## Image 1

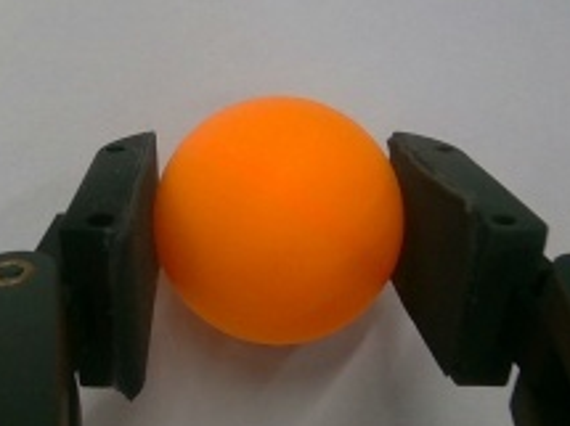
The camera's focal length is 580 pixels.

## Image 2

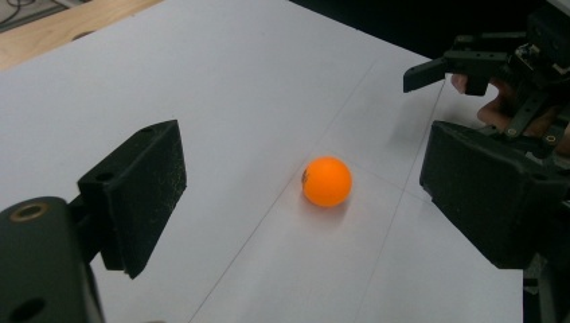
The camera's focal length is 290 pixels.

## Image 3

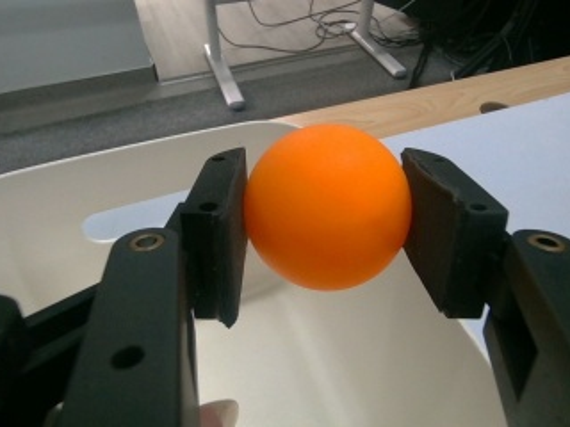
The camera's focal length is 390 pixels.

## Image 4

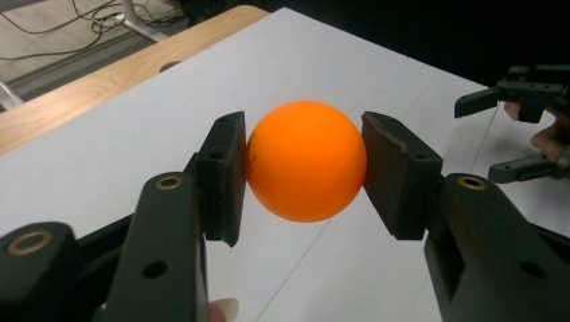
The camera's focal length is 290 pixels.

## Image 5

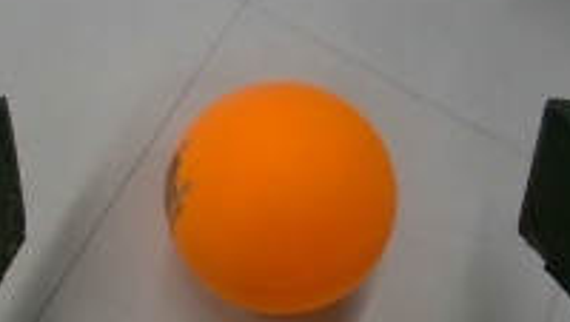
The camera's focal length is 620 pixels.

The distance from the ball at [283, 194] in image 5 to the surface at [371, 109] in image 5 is 6cm.
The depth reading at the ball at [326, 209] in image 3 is 9cm.
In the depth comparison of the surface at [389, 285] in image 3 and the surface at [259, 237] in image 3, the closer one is the surface at [259, 237] in image 3.
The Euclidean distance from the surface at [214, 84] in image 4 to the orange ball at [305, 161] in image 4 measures 34cm.
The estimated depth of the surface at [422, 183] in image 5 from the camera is 14cm.
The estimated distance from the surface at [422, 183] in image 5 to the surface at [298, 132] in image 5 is 6cm.
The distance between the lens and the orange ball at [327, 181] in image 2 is 22cm.
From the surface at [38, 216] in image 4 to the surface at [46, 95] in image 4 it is 22cm.
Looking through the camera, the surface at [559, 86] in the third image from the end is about 56cm away.
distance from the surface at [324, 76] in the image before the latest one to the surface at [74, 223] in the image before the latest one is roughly 34cm
